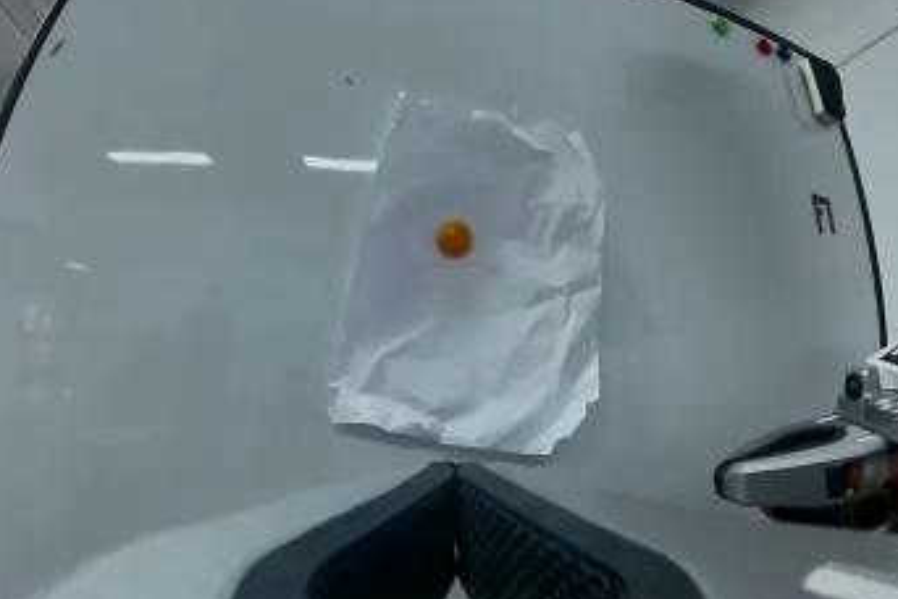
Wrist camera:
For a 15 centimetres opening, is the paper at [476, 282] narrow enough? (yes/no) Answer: No
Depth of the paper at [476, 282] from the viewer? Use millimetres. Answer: 333
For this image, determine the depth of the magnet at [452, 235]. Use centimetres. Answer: 33.6
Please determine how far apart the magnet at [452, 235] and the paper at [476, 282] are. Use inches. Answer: 1.8
